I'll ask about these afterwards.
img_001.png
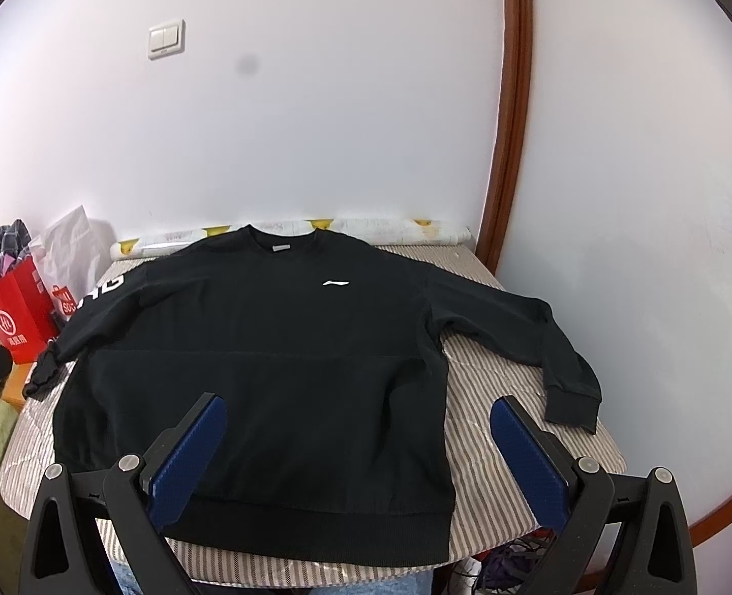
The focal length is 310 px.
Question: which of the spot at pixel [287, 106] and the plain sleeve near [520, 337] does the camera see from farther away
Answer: the spot at pixel [287, 106]

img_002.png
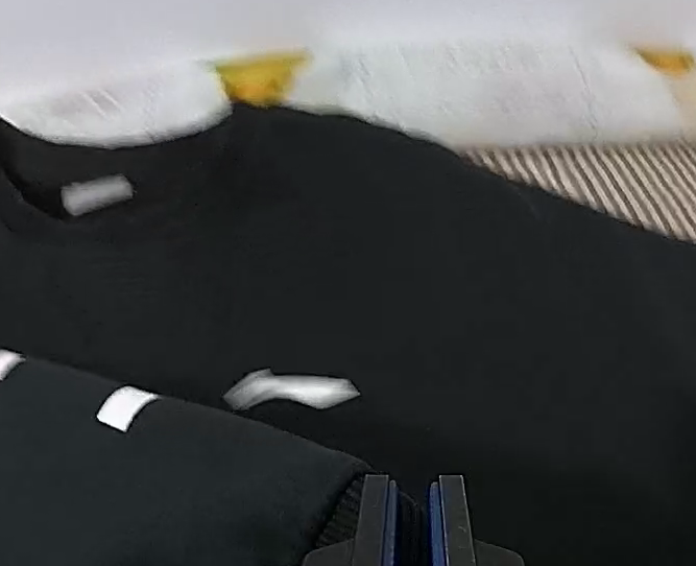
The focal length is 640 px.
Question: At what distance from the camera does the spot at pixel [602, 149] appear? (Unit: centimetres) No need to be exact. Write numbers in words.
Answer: thirty-five centimetres

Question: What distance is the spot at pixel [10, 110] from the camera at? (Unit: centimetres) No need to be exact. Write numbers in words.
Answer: thirty-six centimetres

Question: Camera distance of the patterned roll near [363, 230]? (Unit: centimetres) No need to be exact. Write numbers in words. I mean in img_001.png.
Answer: seventy centimetres

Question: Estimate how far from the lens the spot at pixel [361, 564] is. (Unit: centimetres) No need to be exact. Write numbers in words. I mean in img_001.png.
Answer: twenty-one centimetres

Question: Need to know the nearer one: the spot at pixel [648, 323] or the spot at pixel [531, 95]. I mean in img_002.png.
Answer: the spot at pixel [648, 323]

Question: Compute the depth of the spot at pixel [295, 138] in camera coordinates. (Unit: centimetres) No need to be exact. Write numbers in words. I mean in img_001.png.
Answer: sixty centimetres

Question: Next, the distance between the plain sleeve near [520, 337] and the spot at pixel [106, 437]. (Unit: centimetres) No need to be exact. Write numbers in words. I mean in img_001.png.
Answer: sixty-two centimetres

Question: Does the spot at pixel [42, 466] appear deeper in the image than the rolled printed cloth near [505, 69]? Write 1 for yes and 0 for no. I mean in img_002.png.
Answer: 0

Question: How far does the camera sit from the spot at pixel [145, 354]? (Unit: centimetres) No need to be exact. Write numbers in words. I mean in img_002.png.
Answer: twenty-three centimetres

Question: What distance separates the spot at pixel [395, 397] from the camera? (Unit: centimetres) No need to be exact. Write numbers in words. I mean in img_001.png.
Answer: thirty-four centimetres

